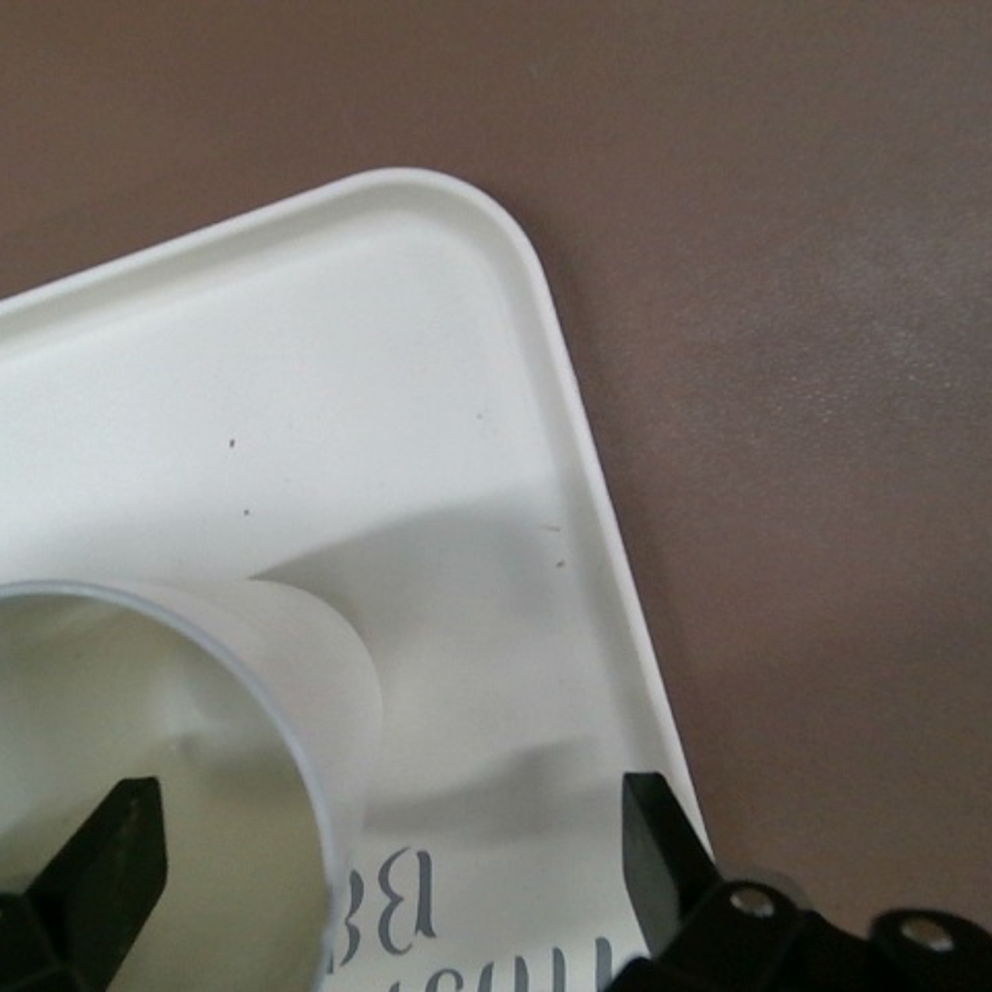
### To get the tray @ (313, 393) out of the picture by the longest sideways route, do I slide it right or left? Format: JSON
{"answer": "right"}

### If the robot kept only the left half of the image, would the cup @ (34, 693) still be visible? Format: JSON
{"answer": "yes"}

### Swiping the cup @ (34, 693) away from the gripper: left or right, from the camera's view? Format: JSON
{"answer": "left"}

